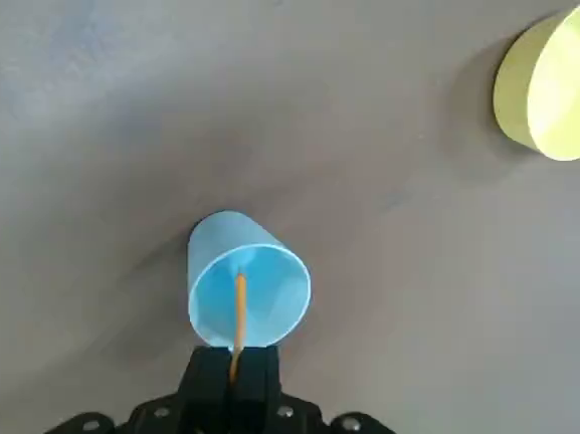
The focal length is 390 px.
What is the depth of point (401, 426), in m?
0.453
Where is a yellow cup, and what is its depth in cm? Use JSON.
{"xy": [541, 115], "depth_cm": 34.6}
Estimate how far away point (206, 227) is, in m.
0.271
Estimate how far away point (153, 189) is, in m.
0.275
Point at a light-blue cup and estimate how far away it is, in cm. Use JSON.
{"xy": [230, 245], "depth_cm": 21.5}
